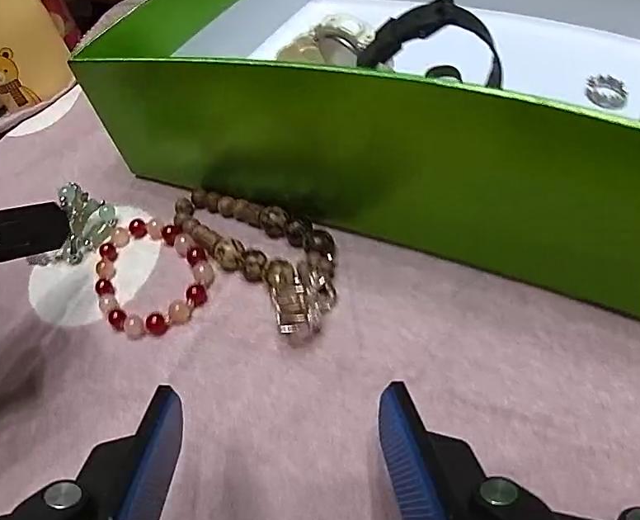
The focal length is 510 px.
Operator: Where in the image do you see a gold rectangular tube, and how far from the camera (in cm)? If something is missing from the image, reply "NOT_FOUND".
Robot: NOT_FOUND
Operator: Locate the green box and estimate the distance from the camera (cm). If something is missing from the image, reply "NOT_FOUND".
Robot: 454,162, 13.9 centimeters
